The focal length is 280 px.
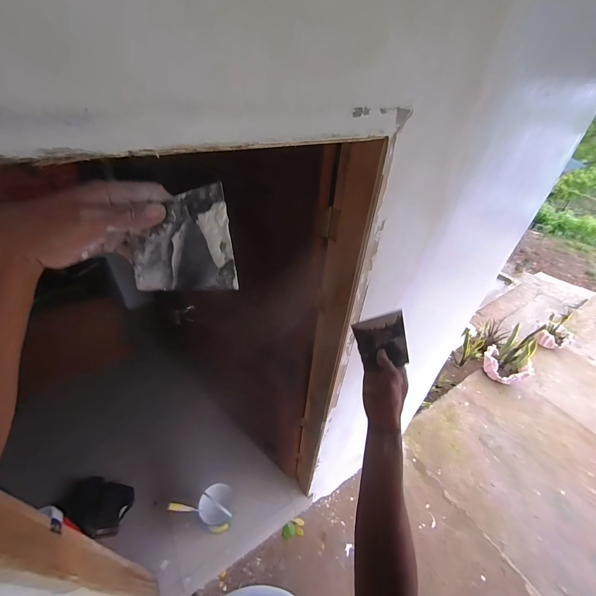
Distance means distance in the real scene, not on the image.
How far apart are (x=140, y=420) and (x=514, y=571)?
212.9cm

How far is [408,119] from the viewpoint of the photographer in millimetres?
444

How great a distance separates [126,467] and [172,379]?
1.674ft

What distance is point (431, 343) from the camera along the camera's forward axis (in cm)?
148.9

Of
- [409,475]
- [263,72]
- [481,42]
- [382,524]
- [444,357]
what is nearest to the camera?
[263,72]

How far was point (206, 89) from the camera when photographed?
0.286 meters

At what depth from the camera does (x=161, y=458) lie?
1.516m

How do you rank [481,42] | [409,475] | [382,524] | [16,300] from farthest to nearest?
[409,475] > [481,42] > [382,524] > [16,300]

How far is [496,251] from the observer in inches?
44.36

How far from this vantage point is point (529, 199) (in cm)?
98.4

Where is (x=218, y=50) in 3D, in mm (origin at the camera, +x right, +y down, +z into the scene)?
(-80, -248, 275)

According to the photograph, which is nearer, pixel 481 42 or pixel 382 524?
pixel 382 524

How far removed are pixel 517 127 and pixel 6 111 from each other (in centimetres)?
134.6

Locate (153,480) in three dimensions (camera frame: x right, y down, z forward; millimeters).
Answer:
(-774, 973, 1469)

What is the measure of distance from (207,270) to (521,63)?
1.310 meters

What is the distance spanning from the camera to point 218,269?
0.850 ft

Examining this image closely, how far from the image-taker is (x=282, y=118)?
342mm

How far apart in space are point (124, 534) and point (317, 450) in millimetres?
1070

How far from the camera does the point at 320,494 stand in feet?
5.137

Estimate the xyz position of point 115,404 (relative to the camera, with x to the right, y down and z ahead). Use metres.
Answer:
(-1.142, 0.670, 1.725)

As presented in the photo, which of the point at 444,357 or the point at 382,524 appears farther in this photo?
the point at 444,357

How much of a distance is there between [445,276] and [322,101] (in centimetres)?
121.2

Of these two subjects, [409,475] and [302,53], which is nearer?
[302,53]
